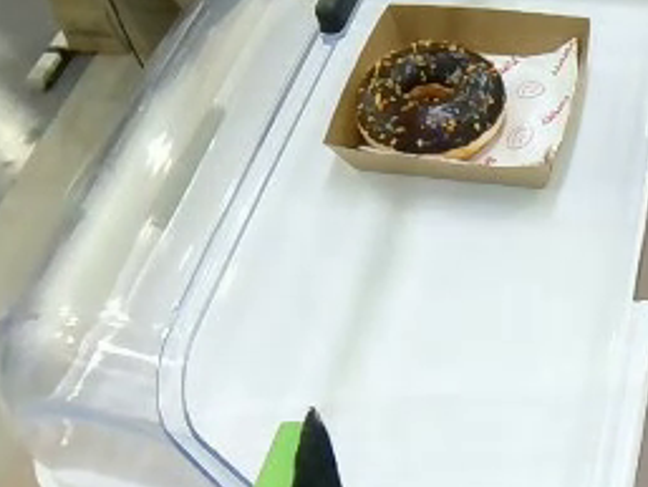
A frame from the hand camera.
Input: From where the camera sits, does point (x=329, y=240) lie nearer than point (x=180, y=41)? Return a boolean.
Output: False
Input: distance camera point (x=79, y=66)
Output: 215.5 centimeters.
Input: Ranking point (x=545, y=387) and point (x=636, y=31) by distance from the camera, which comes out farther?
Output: Point (x=636, y=31).
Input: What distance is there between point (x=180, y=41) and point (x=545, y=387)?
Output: 24.9 centimeters.
